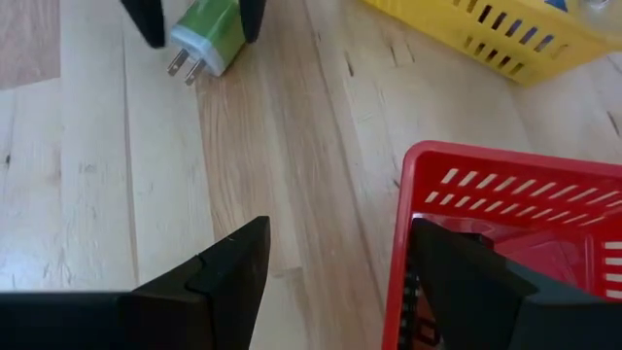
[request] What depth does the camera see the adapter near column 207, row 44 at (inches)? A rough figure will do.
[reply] ~7 inches.
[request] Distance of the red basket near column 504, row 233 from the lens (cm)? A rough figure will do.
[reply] ~15 centimeters.
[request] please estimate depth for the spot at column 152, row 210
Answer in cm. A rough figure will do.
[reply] ~18 centimeters.
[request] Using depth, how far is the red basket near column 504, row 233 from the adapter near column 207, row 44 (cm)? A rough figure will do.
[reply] ~18 centimeters.
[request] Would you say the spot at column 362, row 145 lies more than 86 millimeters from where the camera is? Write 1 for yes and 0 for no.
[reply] 1
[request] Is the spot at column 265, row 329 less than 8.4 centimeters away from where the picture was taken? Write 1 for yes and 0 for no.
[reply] 0
